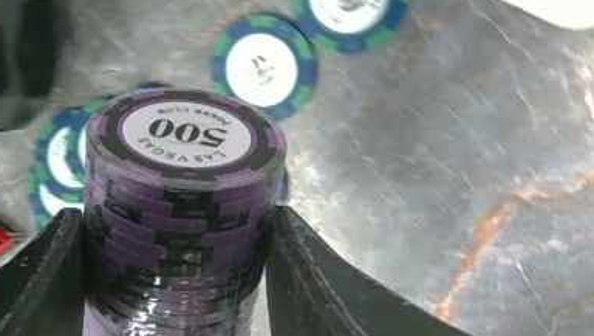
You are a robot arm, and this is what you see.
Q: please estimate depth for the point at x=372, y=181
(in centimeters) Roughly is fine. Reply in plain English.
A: Estimated at 24cm.
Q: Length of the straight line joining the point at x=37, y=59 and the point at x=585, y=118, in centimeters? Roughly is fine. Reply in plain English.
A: Around 19cm, point to point.
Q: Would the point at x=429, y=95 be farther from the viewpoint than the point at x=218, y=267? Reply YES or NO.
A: YES
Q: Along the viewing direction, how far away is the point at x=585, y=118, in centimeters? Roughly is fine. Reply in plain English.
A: Maybe 22cm.
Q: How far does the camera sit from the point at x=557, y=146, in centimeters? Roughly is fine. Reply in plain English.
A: The point at x=557, y=146 sits about 23cm away.
